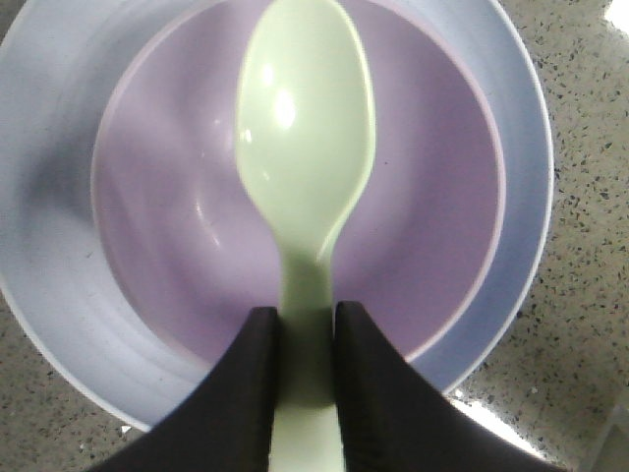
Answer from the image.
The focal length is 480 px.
Measured only along the gripper's pointing direction, how far away from the fingertips is the spoon, in centimetres?
0.8

Which vertical adjustment, up or down in the camera picture, aims the jaws straight at the spoon?
up

